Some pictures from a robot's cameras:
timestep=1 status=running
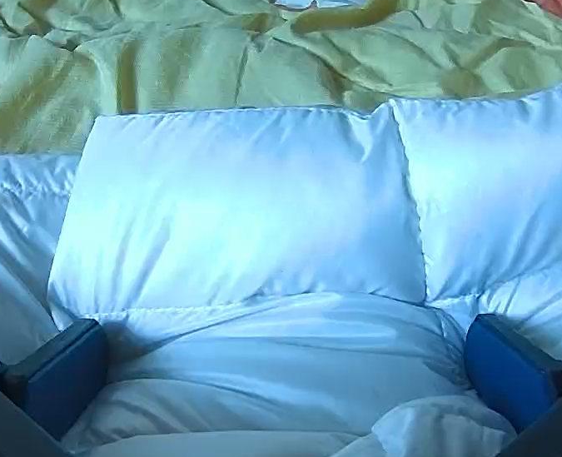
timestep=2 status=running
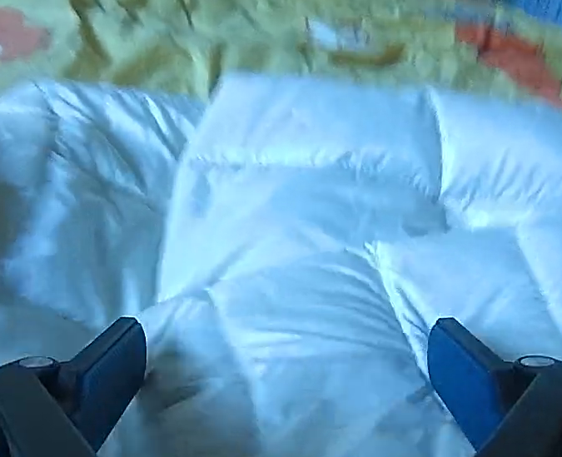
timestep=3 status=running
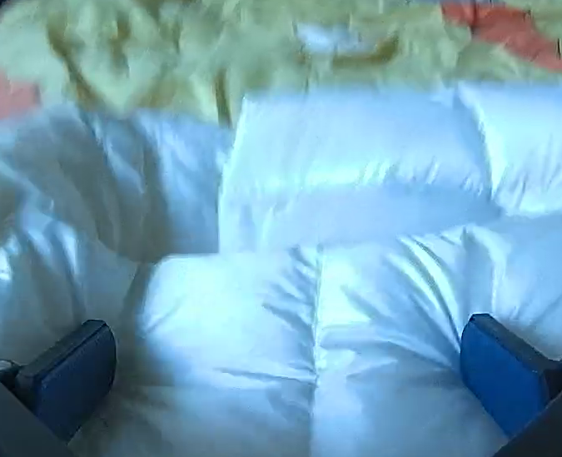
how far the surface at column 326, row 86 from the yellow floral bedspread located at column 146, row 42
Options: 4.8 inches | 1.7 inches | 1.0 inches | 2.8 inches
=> 4.8 inches
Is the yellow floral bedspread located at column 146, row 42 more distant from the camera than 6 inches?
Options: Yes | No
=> Yes
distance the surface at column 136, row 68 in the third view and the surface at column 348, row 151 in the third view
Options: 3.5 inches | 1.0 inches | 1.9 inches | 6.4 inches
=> 6.4 inches
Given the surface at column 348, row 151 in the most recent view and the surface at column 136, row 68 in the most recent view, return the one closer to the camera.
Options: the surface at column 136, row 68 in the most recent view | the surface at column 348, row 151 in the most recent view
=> the surface at column 348, row 151 in the most recent view
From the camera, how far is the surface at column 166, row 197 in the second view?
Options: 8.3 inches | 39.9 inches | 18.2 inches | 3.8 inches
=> 8.3 inches
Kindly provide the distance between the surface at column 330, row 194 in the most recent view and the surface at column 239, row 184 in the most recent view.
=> 1.2 inches
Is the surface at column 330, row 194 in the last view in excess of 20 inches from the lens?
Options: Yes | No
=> No
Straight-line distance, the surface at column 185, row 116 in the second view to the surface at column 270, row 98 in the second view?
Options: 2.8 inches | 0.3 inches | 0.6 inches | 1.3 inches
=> 1.3 inches
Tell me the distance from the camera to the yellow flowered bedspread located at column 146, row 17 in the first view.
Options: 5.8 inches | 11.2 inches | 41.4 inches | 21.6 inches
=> 11.2 inches
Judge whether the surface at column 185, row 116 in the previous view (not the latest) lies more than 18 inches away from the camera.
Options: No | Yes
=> No
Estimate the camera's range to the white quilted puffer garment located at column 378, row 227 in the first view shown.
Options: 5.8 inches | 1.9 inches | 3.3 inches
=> 5.8 inches
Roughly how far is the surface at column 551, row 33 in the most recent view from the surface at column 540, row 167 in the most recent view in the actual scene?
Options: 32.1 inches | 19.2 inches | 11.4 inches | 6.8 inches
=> 11.4 inches
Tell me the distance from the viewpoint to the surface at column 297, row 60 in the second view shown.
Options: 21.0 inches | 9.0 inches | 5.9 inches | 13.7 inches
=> 13.7 inches
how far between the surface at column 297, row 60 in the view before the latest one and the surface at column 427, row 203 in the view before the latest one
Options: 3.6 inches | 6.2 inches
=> 6.2 inches
